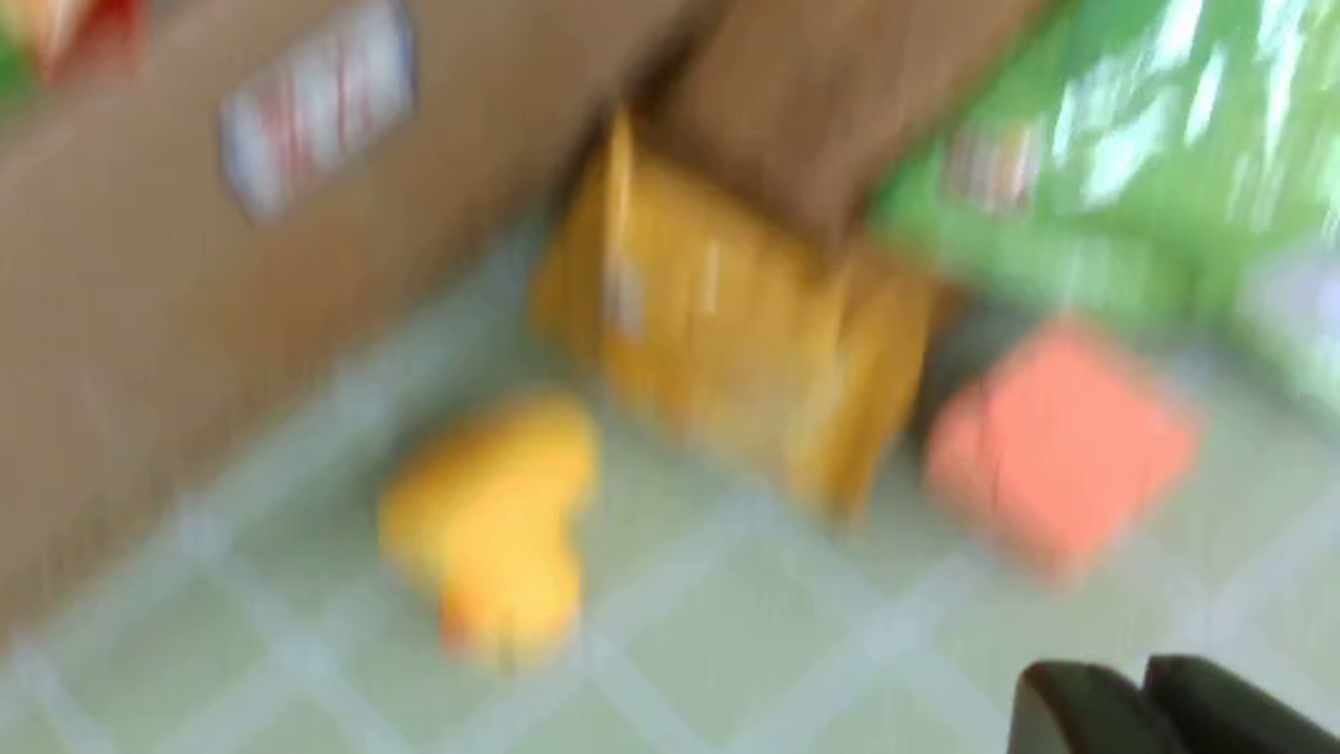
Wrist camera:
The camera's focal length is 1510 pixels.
For the yellow packet located at x=775, y=351, the width is 0.048 m.
The length of the yellow packet located at x=775, y=351 is about 0.078 m.
In the real scene, the yellow packet located at x=775, y=351 and the yellow toy duck located at x=479, y=509 are separated by 0.065 m, point to point.
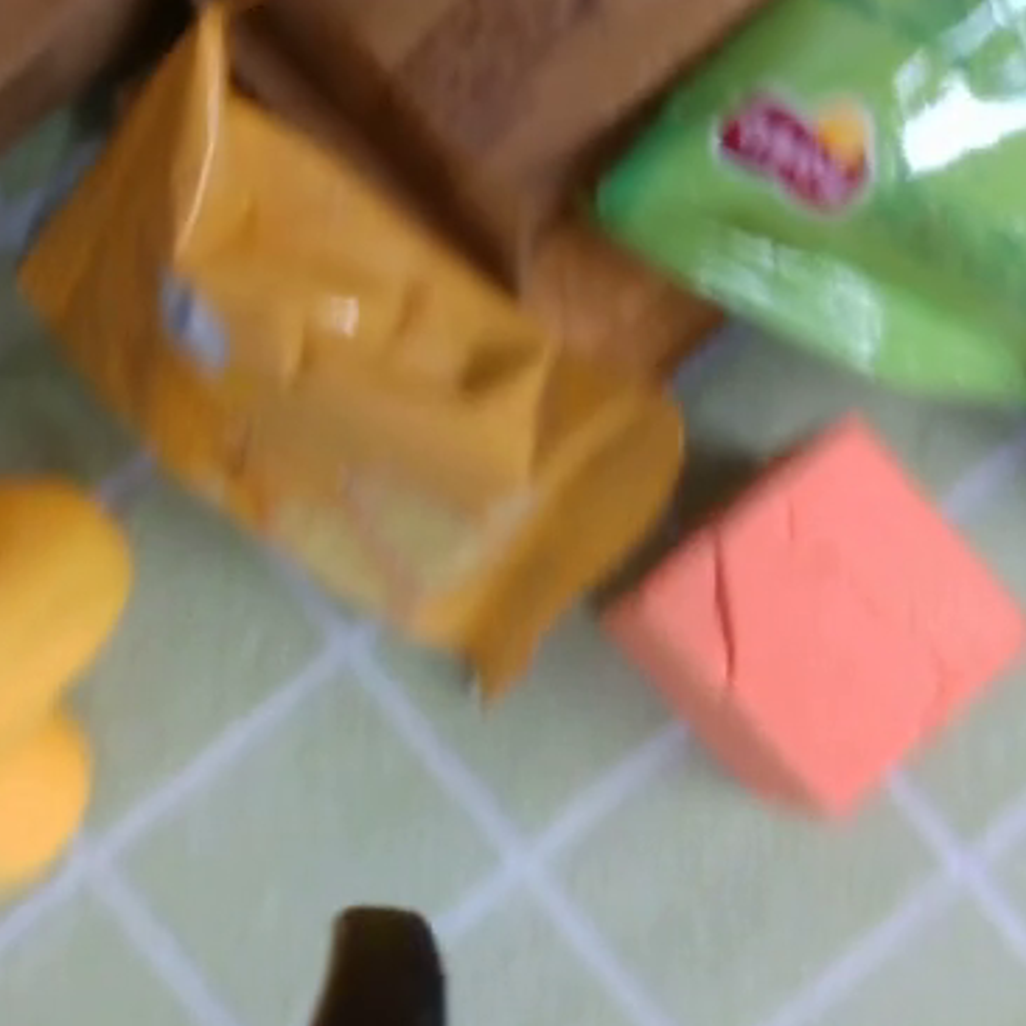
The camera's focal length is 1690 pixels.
For the packet located at x=309, y=354, the width is 0.044 m.
The length of the packet located at x=309, y=354 is about 0.082 m.
